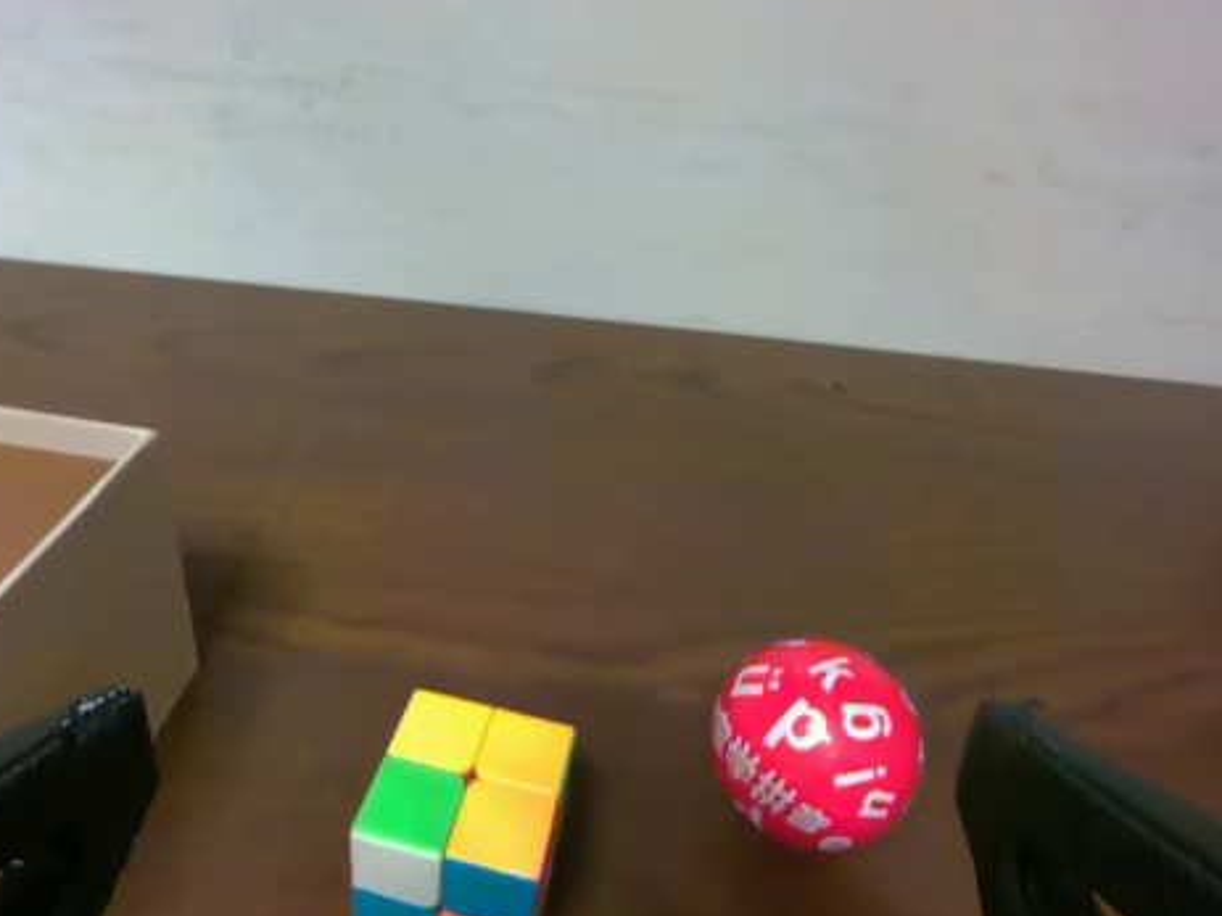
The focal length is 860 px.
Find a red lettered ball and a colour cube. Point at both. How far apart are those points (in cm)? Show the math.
Red lettered ball: at (819, 745), depth: about 24.1 cm
Colour cube: at (455, 830), depth: about 21.3 cm
Gap across the image: about 10.0 cm
Depth gap = 24.1 - 21.3 = 2.8 cm
Distance = sqrt(gap across the image^2 + depth gap^2) = sqrt(10.0^2 + 2.8^2) = 10.4 cm
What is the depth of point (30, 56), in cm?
54.1
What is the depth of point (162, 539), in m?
0.27
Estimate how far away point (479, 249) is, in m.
0.59
